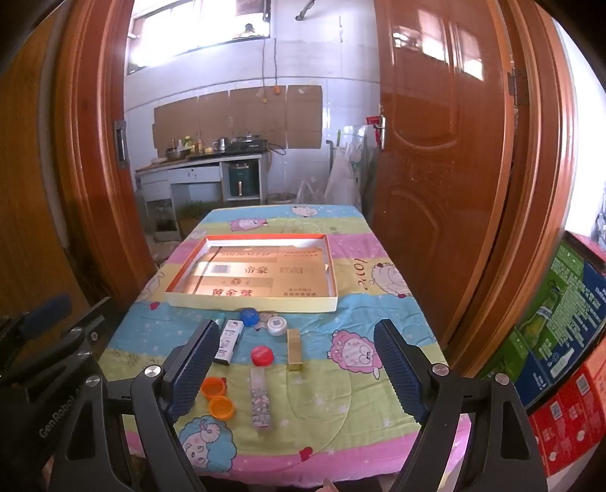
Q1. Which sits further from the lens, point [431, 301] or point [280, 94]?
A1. Point [280, 94] is farther.

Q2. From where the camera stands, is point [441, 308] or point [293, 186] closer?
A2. Going with point [441, 308].

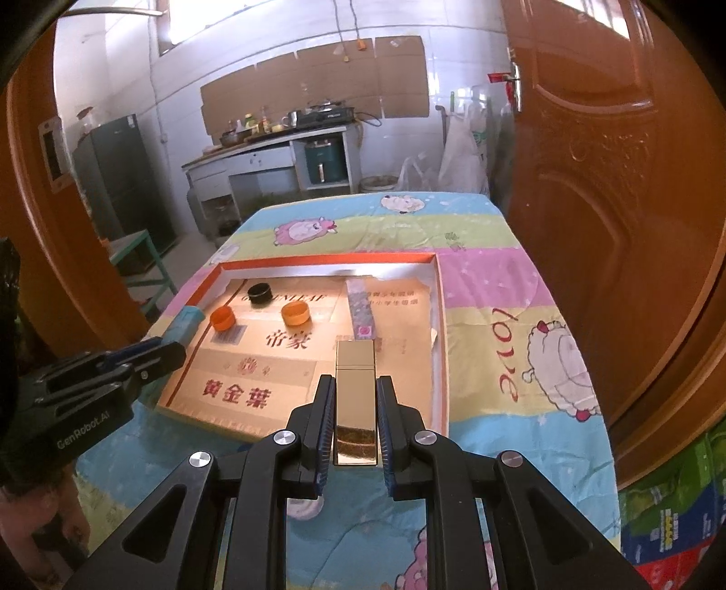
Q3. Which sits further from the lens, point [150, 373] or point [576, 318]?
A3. Point [576, 318] is farther.

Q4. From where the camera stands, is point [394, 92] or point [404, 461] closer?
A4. Going with point [404, 461].

